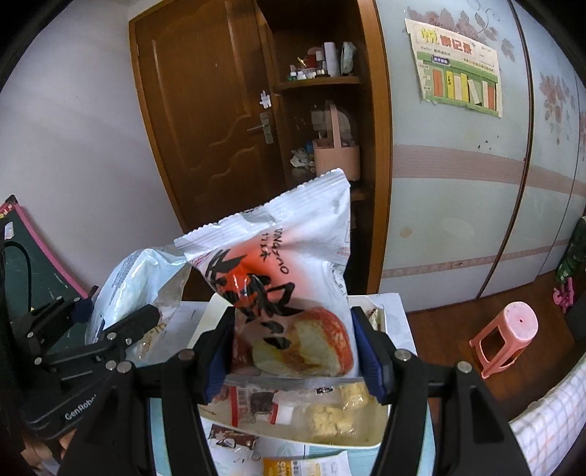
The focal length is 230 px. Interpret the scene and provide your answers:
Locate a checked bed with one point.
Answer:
(549, 414)

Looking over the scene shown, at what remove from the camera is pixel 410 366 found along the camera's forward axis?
0.213 feet

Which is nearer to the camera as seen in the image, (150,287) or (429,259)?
(150,287)

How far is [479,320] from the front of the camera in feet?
3.07

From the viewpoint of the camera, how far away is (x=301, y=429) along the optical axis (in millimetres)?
255

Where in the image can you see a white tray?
(330,444)

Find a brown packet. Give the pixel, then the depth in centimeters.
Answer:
(231,438), 25.1 centimeters

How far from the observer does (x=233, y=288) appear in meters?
0.09

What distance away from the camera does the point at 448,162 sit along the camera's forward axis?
0.60 meters

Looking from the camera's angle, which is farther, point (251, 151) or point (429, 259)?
point (251, 151)

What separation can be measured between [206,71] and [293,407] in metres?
1.50

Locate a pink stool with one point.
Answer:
[509,337]

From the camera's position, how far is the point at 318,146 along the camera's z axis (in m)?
0.82

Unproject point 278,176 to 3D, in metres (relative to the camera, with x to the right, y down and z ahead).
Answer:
(-0.095, -0.462, 1.320)

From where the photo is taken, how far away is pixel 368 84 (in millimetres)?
479

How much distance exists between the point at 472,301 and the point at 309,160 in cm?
130.2

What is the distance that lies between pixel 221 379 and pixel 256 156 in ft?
4.39

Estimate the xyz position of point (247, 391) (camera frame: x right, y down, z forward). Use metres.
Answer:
(-0.079, 0.240, 0.323)

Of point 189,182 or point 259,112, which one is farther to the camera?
point 189,182

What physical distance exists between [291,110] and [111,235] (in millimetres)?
1179

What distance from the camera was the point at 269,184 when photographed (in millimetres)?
1355
